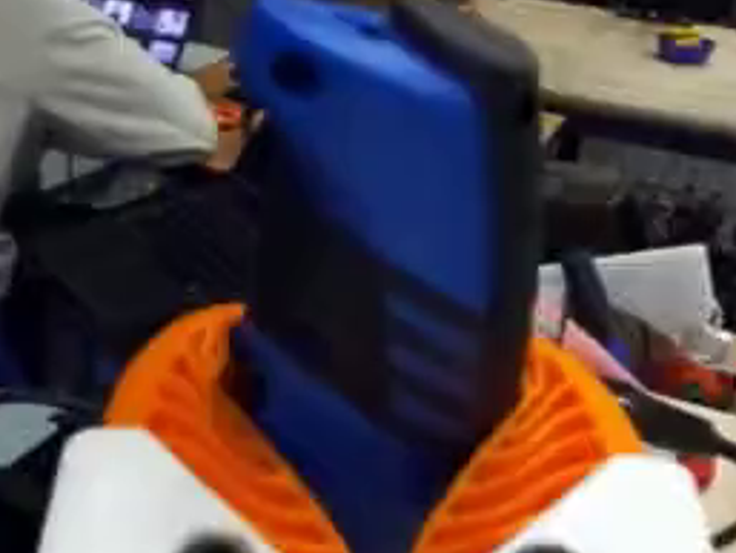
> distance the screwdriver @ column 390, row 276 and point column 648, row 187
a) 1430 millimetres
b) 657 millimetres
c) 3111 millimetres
c) 3111 millimetres
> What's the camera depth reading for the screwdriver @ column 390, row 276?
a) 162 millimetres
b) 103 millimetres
a) 162 millimetres
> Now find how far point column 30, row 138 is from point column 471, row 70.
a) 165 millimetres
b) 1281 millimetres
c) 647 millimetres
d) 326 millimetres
b) 1281 millimetres
